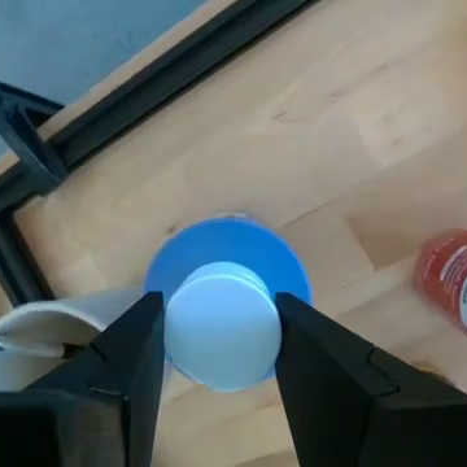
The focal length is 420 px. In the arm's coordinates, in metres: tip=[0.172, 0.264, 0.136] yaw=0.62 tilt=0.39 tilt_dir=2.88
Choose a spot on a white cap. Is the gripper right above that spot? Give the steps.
White cap: pixel (222, 330)
Going straight down, the gripper lands at: (215, 310)
Error right in the image ≈ 0.004 m
Error up in the image ≈ -0.002 m
Image right, in the arm's axes = (cos(yaw), sin(yaw)) = (cos(0.62), sin(0.62)) = (0.814, 0.581)
Image up, in the arm's axes = (-sin(yaw), cos(yaw)) = (-0.581, 0.814)
Move = error right * image right + error up * image up = 0.004 * (0.814, 0.581) + (-0.002) * (-0.581, 0.814) = (0.004, 0.001) m
New position = tip + move = (0.172, 0.264) + (0.004, 0.001) = (0.176, 0.265) m
Length of the move = sqrt(0.004^2 + 0.001^2) = 0.004 m
Lined up (within 0.02 m)? 0.004 < 0.02, so yes
